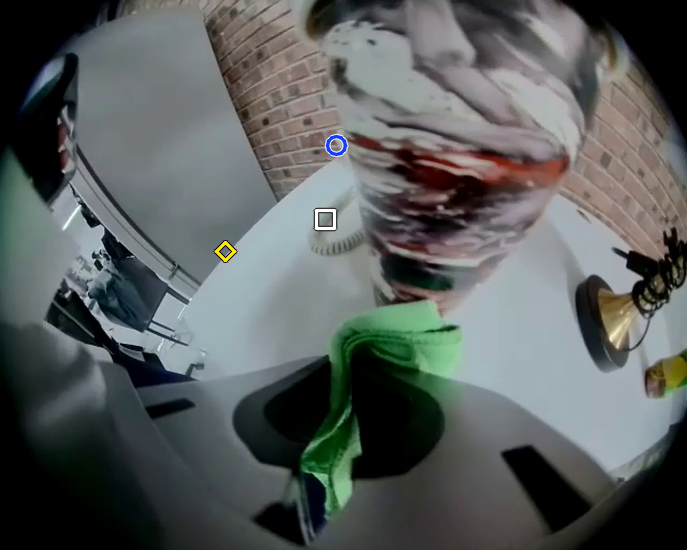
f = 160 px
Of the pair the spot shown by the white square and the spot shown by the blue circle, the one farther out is the spot shown by the blue circle.
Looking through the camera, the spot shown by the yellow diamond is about 54.6 cm away.
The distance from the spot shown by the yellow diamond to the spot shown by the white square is 53.8 cm.
